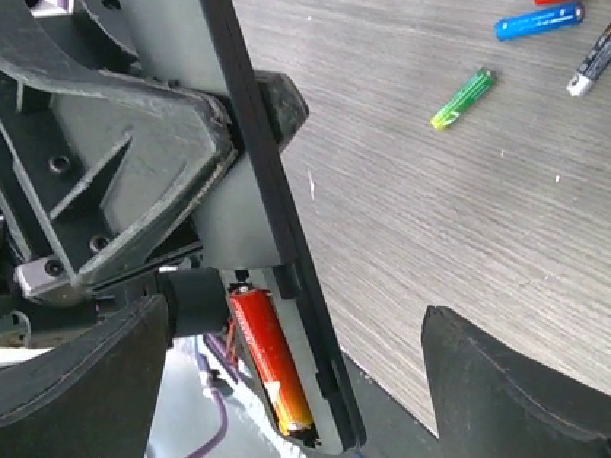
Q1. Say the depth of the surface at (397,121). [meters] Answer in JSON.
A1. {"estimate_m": 0.36}

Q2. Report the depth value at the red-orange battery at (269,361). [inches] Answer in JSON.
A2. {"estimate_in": 6}

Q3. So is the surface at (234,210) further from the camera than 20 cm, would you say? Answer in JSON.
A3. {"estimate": false}

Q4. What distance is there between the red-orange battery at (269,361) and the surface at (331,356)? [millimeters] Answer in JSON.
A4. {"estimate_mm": 19}

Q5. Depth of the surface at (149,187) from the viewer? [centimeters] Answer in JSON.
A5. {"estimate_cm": 15}

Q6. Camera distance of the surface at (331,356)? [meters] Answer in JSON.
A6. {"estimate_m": 0.15}

